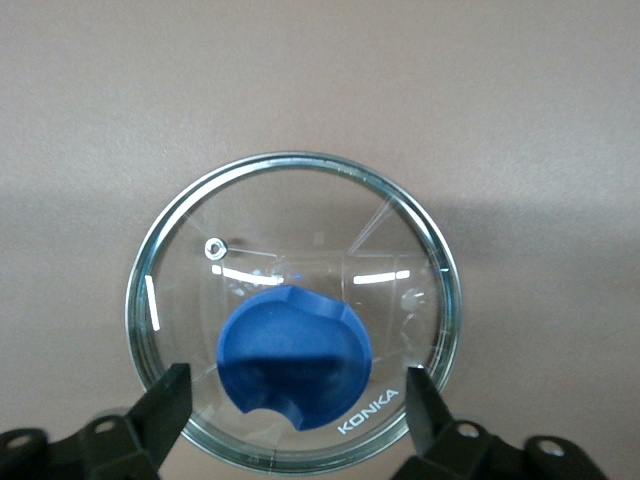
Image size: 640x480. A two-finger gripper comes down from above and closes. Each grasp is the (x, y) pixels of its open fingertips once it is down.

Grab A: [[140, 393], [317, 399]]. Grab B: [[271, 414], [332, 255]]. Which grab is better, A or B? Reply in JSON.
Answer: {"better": "B", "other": "finger_hits_object"}

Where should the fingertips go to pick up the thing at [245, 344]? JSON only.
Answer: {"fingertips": [[206, 329], [385, 340]]}

